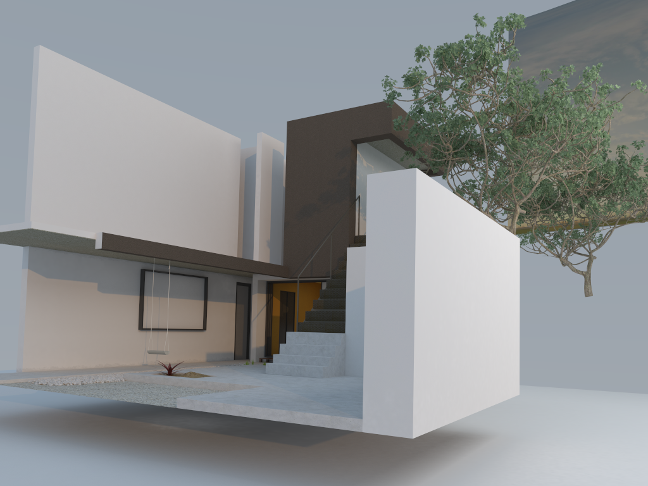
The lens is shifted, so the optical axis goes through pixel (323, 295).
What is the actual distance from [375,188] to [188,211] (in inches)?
346

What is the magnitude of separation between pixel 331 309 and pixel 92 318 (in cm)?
464

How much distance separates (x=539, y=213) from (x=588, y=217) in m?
1.37

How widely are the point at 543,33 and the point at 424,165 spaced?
38.9 ft

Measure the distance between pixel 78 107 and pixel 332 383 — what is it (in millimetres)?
7206

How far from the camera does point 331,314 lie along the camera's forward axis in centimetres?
1044

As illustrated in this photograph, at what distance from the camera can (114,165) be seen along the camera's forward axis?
11.3 m

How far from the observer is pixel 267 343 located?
14.2 m

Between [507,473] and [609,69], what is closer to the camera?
[507,473]

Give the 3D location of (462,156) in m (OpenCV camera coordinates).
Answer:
(2.67, -2.67, 10.73)

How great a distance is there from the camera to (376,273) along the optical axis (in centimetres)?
507

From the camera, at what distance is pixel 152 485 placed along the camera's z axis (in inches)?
214

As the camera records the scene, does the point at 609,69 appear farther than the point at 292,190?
Yes

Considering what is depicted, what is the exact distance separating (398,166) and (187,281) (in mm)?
6245

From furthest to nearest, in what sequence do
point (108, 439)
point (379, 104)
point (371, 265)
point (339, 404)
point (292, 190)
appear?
1. point (292, 190)
2. point (379, 104)
3. point (108, 439)
4. point (339, 404)
5. point (371, 265)

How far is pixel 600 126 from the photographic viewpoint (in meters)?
9.88

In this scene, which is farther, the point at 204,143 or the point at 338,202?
the point at 204,143

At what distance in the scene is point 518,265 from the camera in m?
8.42

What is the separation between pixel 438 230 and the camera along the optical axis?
5.41 metres

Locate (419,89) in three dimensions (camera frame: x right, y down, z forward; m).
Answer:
(1.48, -3.18, 8.62)

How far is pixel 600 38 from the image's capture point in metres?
20.8

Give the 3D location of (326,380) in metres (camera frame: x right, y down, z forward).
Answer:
(0.04, 1.33, 8.81)

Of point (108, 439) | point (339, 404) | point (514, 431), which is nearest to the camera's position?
point (339, 404)
